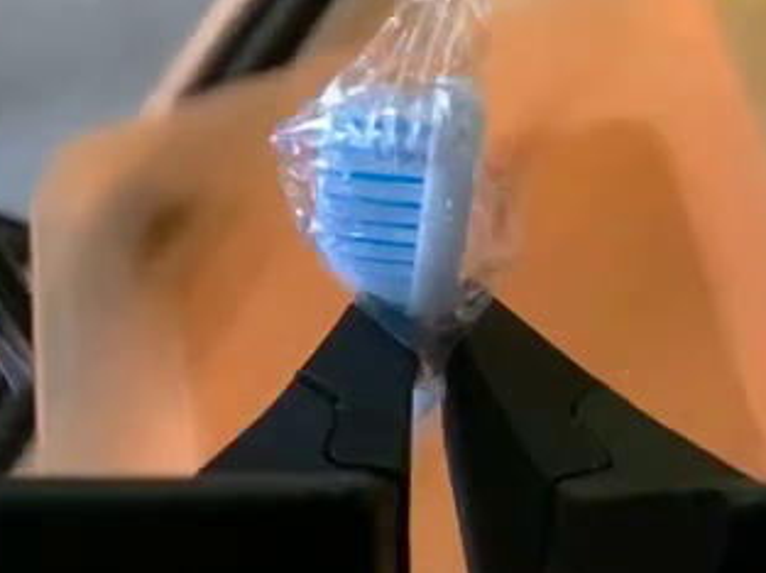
[request] 8 mm: is the blue brush at (395, 170) wider than that? True or false?
[reply] true
